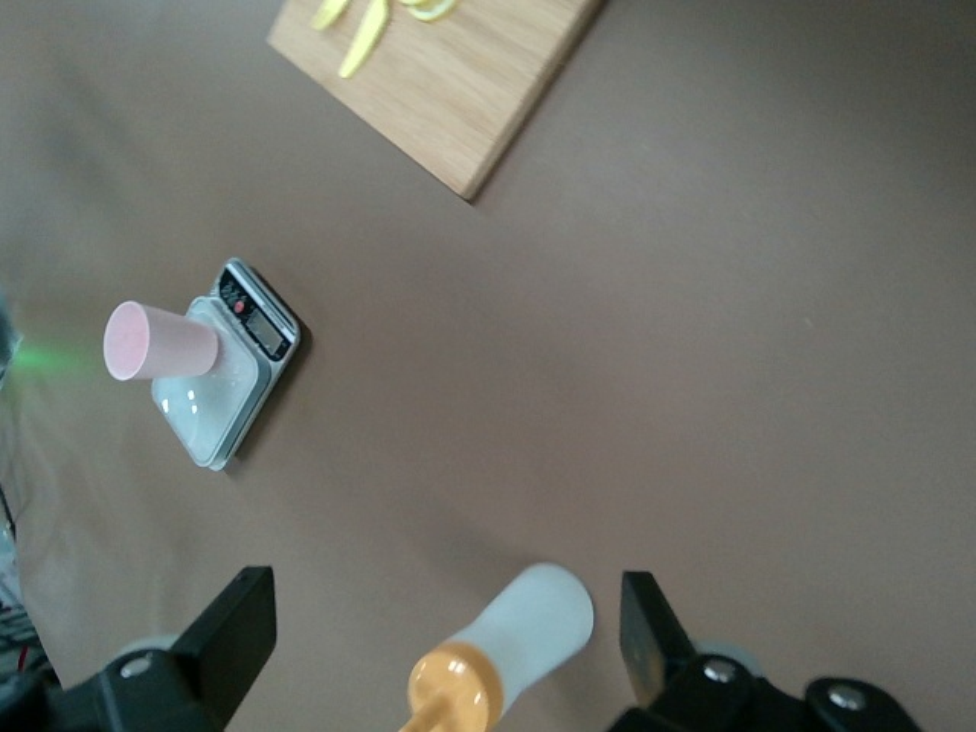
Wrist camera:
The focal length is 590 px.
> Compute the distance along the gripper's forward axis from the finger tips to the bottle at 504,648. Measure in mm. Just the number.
178
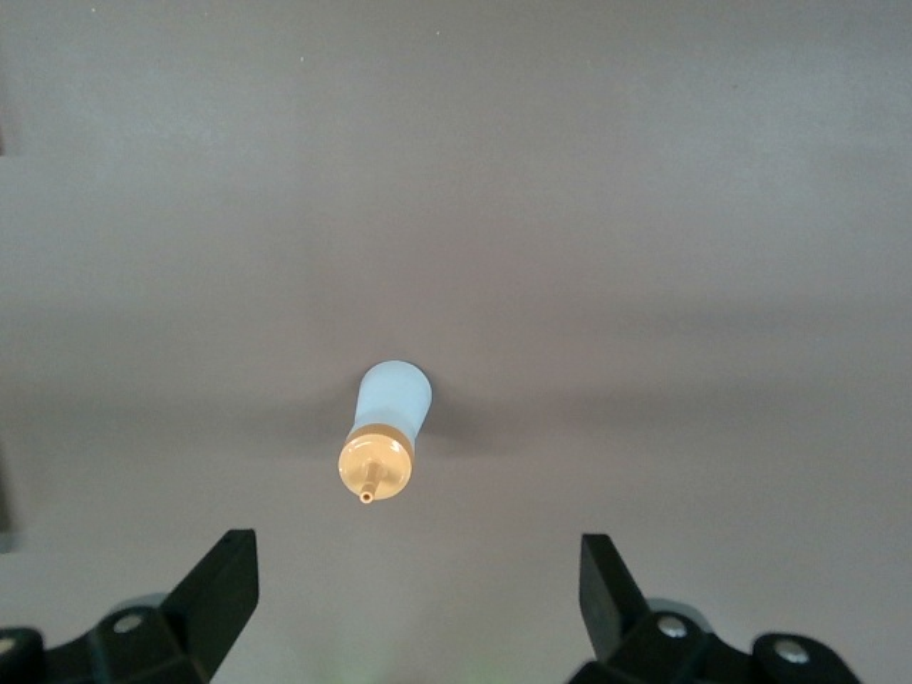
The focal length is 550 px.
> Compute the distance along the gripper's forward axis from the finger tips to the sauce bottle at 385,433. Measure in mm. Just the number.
230
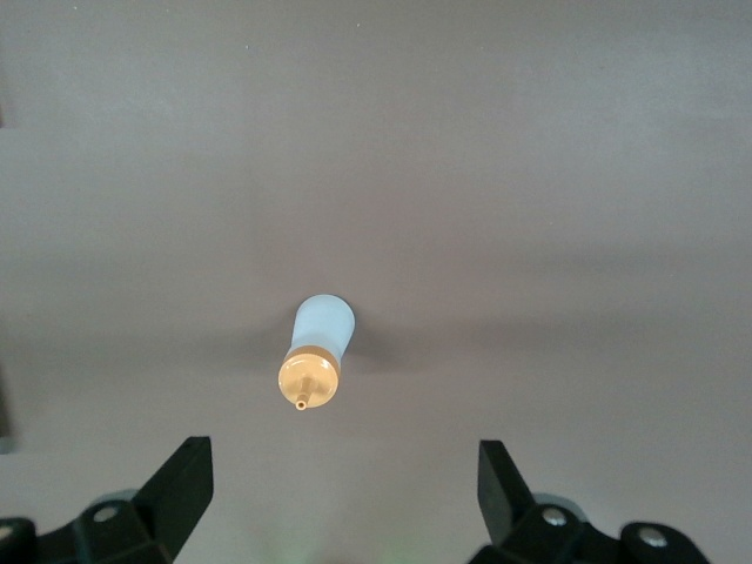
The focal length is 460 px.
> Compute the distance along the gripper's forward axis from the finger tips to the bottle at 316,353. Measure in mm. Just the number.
237
